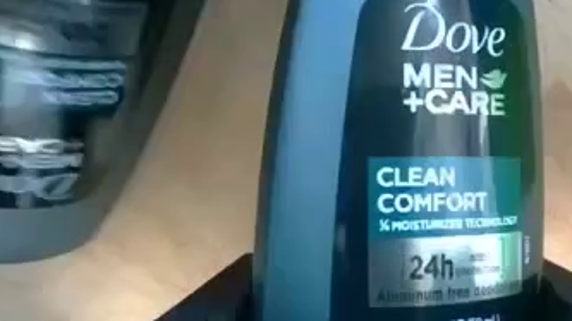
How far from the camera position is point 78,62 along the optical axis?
0.081 metres

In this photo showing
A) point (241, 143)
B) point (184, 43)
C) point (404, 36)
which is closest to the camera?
point (404, 36)

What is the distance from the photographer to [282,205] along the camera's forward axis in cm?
7.8

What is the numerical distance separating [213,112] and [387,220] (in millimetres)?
52

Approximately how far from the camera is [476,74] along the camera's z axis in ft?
0.241

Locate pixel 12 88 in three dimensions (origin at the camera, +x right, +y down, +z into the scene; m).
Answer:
(-0.037, -0.010, 0.081)

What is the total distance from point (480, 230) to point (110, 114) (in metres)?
0.058

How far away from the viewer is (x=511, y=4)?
0.076m

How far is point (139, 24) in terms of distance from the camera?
0.082 m

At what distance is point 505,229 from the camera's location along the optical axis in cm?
7.6

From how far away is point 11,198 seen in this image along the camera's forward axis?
0.309 feet

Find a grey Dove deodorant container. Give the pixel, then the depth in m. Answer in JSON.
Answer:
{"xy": [389, 141], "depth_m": 0.073}

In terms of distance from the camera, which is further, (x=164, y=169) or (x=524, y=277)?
(x=164, y=169)

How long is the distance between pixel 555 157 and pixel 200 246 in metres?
0.076

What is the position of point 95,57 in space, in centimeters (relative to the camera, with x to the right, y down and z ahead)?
(-2.6, -1.4, 8.2)

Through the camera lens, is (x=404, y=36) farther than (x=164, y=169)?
No

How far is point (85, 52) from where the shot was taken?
0.264 feet

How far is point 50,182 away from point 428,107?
6.2 cm
